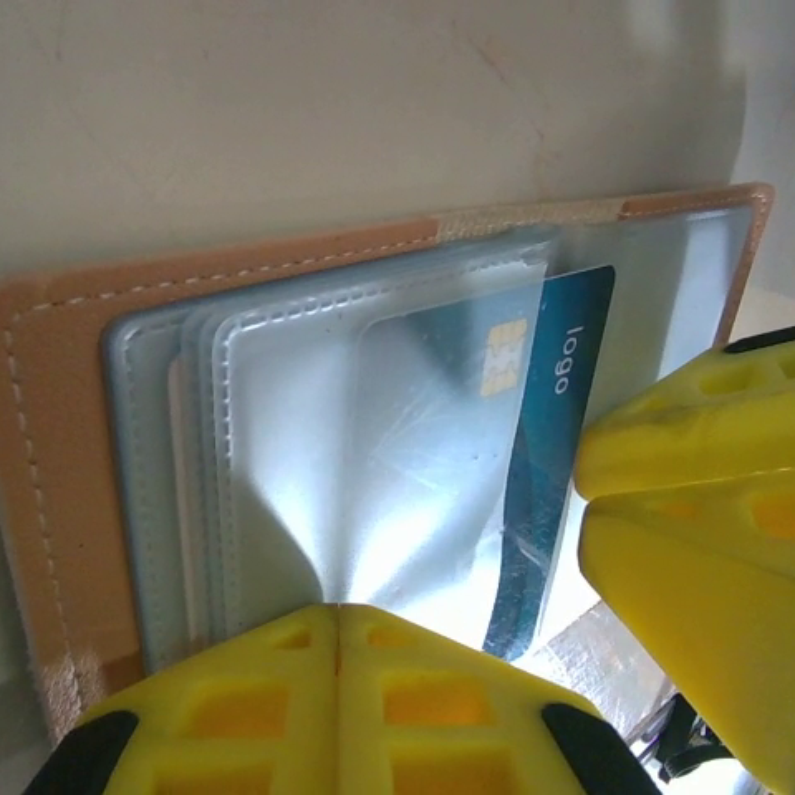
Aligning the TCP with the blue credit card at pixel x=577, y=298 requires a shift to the right.
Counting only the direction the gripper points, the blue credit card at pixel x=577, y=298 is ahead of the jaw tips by 0.037 meters.
